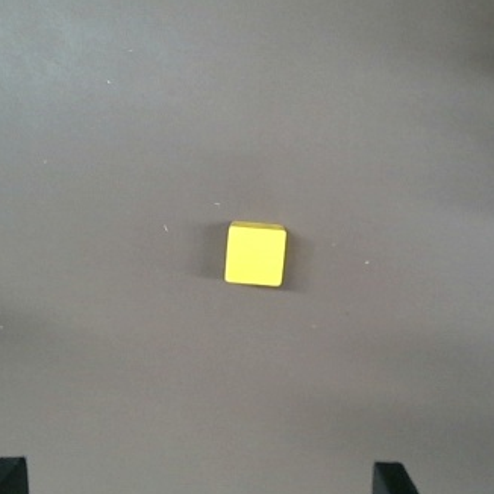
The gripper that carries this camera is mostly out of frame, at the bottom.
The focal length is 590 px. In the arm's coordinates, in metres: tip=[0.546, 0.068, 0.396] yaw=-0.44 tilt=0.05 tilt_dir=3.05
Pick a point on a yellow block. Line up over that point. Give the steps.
Yellow block: at (255, 256)
Spot straight below the gripper: (249, 276)
Gap right in the picture ~ 0.006 m
Gap up in the picture ~ 0.018 m
Picture right, in the arm's axes = (cos(yaw), sin(yaw)) = (cos(-0.44), sin(-0.44)) = (0.905, -0.426)
Picture up, in the arm's axes = (-sin(yaw), cos(yaw)) = (0.426, 0.905)
Move = gap right * picture right + gap up * picture up = 0.006 * (0.905, -0.426) + 0.018 * (0.426, 0.905) = (0.013, 0.014) m
Goal = tip + move = (0.546, 0.068) + (0.013, 0.014) = (0.559, 0.082) m
Distance to move = sqrt(0.013**2 + 0.014**2) = 0.019 m
Already lined up (within 0.02 m)? 0.019 < 0.02, so yes
